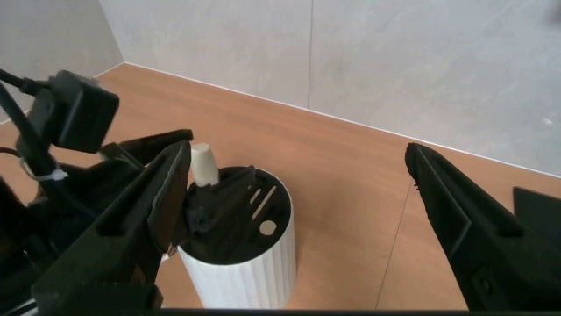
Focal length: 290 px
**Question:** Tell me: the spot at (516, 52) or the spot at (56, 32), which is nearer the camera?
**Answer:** spot at (516, 52)

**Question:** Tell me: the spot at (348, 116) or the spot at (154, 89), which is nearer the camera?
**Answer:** spot at (348, 116)

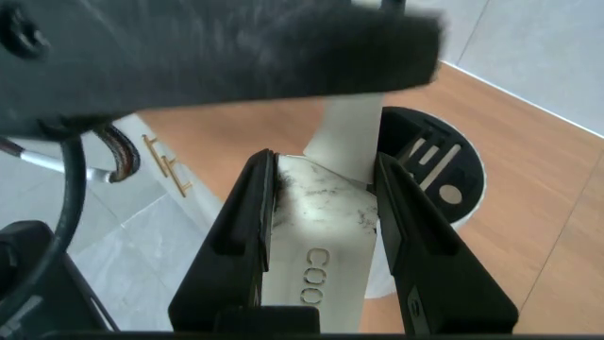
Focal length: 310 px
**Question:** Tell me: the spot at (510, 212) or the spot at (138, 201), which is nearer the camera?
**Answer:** spot at (510, 212)

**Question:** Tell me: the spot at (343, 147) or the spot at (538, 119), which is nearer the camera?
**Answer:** spot at (343, 147)

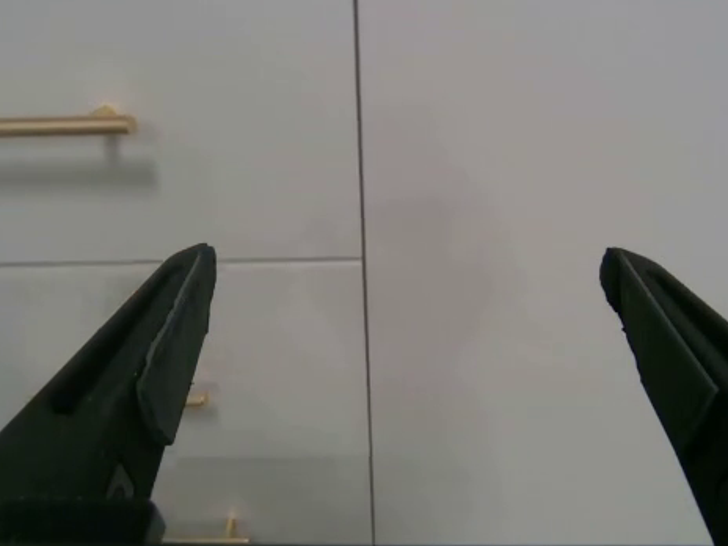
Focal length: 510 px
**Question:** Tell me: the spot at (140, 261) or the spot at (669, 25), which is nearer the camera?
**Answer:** spot at (669, 25)

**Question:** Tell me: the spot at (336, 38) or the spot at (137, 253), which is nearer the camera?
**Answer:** spot at (336, 38)

